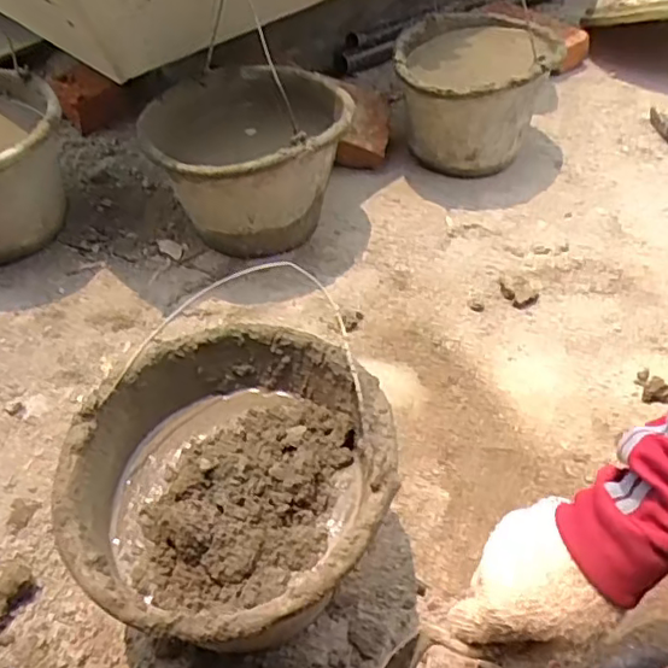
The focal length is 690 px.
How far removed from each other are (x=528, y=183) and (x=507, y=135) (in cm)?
8.4

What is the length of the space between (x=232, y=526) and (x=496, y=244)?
22.37 inches

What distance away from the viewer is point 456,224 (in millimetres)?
927

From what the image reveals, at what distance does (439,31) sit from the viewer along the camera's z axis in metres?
1.01

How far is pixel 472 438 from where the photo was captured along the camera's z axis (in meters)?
0.69

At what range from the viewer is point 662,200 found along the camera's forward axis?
1.00 m

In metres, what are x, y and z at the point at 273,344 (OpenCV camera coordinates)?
(-0.052, 0.009, 0.586)

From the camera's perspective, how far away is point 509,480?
25.78 inches

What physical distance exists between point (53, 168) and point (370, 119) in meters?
0.46

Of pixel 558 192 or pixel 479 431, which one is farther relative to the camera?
pixel 558 192

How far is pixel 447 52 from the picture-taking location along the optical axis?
1007 mm

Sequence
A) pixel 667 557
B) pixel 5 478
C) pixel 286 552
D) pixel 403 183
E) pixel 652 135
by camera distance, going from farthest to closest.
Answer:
pixel 652 135
pixel 403 183
pixel 5 478
pixel 286 552
pixel 667 557

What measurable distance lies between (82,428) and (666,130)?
3.448 feet

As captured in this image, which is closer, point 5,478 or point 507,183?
point 5,478

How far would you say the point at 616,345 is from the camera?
2.574ft

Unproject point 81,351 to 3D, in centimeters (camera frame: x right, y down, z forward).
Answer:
(-28.2, 2.0, 76.8)

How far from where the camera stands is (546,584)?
407 mm

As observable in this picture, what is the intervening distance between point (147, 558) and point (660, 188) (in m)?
0.91

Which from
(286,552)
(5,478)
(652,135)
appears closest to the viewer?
(286,552)

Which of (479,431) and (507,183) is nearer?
(479,431)

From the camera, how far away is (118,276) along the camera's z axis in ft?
2.82

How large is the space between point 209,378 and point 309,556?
183mm

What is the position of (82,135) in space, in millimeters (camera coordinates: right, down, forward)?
(-392, -309, 1070)
